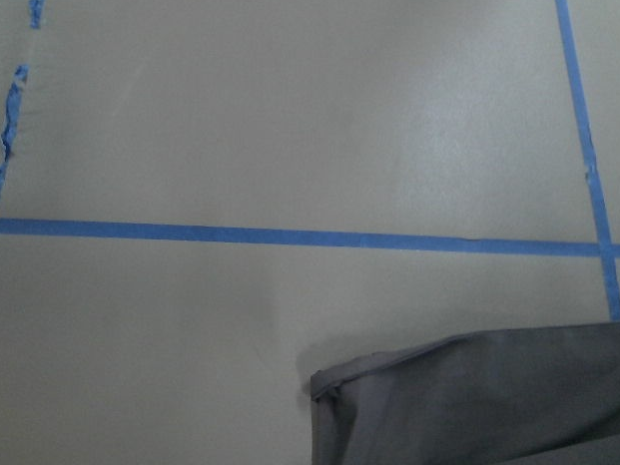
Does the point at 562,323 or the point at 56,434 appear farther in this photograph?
the point at 562,323

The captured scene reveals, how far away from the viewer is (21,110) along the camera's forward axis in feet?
1.012

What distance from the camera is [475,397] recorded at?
0.272 m

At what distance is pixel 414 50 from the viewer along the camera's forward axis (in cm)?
34.7

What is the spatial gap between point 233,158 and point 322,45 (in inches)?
4.36

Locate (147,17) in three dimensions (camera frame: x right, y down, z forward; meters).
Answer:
(-0.117, -0.155, 0.336)

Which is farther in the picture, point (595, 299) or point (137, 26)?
point (137, 26)

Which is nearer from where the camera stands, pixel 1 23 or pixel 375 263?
pixel 375 263

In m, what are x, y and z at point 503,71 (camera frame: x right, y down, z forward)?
(0.145, -0.121, 0.348)

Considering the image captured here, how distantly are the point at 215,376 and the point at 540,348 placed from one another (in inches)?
7.83

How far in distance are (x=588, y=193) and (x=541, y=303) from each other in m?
0.090

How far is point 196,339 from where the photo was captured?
277 mm

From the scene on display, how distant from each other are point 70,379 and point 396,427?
188 millimetres

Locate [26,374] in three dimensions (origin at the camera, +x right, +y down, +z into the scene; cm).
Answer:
(-16.2, 8.1, 26.4)

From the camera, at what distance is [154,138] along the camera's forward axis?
1.018ft

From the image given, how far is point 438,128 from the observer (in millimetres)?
330

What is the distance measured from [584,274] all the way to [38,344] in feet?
1.131

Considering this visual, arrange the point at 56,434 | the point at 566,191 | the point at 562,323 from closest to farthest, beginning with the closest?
1. the point at 56,434
2. the point at 562,323
3. the point at 566,191

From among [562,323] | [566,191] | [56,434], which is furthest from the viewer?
[566,191]

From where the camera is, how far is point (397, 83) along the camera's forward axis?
0.338 meters

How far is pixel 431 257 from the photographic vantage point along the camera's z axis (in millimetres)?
303

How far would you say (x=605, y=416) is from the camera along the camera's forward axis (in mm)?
279

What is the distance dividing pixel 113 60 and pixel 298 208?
166 millimetres
